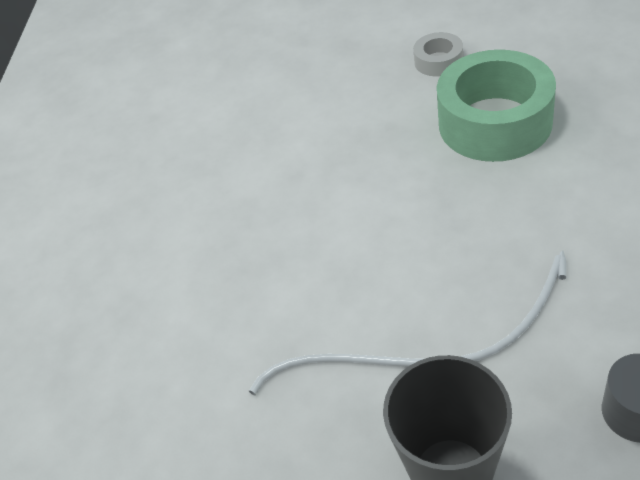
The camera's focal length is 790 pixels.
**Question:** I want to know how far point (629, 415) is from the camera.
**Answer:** 21.2 inches

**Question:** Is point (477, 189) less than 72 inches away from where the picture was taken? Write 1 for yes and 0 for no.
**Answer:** 1

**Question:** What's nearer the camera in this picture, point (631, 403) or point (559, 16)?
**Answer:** point (631, 403)

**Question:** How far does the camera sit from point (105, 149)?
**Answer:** 34.1 inches

